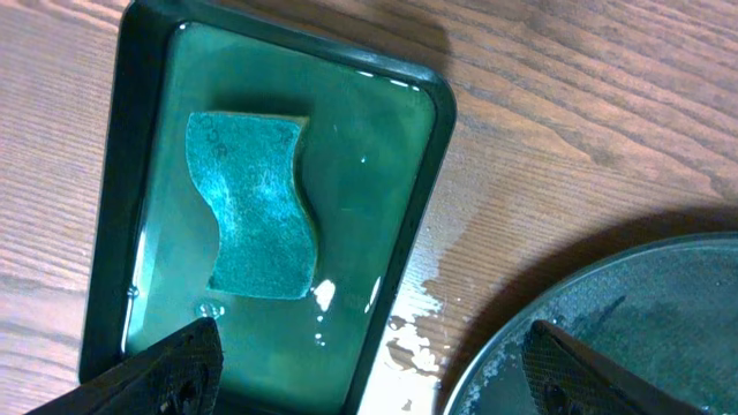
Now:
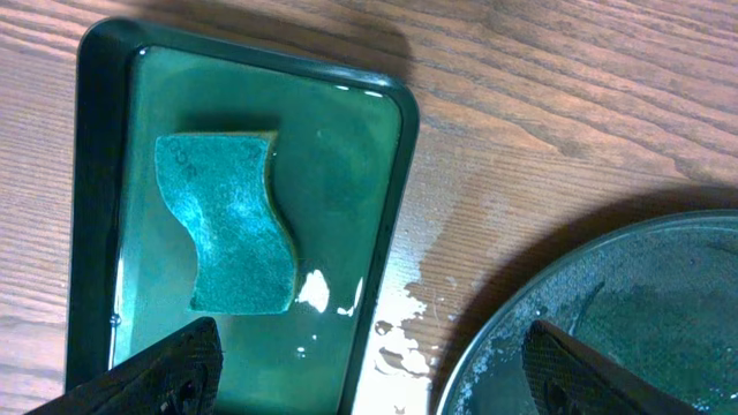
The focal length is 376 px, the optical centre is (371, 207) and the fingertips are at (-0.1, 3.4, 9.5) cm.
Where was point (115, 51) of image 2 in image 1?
[156, 24]
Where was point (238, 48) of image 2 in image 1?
[276, 30]
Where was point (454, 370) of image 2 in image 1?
[465, 372]
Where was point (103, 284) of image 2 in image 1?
[124, 255]
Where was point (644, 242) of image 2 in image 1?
[670, 259]
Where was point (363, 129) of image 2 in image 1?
[396, 122]
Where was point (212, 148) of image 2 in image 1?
[245, 128]
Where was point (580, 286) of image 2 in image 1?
[600, 298]
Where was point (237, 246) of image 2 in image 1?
[260, 228]
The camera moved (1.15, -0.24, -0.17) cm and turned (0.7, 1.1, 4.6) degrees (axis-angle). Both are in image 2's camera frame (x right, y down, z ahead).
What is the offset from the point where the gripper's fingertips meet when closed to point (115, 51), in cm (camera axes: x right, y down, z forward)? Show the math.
Same point in image 1: (156, 24)
Lens distortion: small
Without the rotation = (156, 24) rotated by (-0.7, -1.1, -4.6) degrees = (134, 46)
Disparity in x = 134 - 115 = 19 px
Pixels from centre = 134 - 371 = -237 px
Depth = (focal length · move right - pixels from centre · move ahead) / disparity = (376 · 1.15 - (-237) · (-0.17)) / 19 = (432.4 - 40.29) / 19 = 392.11 / 19 = 20.6 cm
Right of the camera ≈ -14.2 cm
Down from the camera ≈ -8.7 cm
From the fingertips = (right, down, depth) - fingertips = (-14.2, -8.7, 20.6) - (-0.1, 3.4, 9.5) = (-14.1, -12.1, 11.1) cm
If I closed now, would that point be between the fingertips? no
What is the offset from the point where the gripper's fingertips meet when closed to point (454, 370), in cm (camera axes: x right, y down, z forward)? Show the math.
Same point in image 1: (465, 372)
Lens distortion: small
Without the rotation = (465, 372) rotated by (-0.7, -1.1, -4.6) degrees = (471, 369)
Disparity in x = 471 - 454 = 17 px
Pixels from centre = 471 - 371 = 100 px
Depth = (focal length · move right - pixels from centre · move ahead) / disparity = (376 · 1.15 - 100 · (-0.17)) / 17 = (432.4 - (-17)) / 17 = 449.4 / 17 = 26.4 cm
Right of the camera = (x - centre x) · depth / focal length = (454 - 371) · 26.4 / 376 = 5.8 cm
Down from the camera = (y - centre y) · depth / focal length = (370 - 207) · 26.4 / 376 = 11.4 cm
From the fingertips = (right, down, depth) - fingertips = (5.8, 11.4, 26.4) - (-0.1, 3.4, 9.5) = (5.9, 8.0, 16.9) cm
If I closed now, would that point be between the fingertips? no
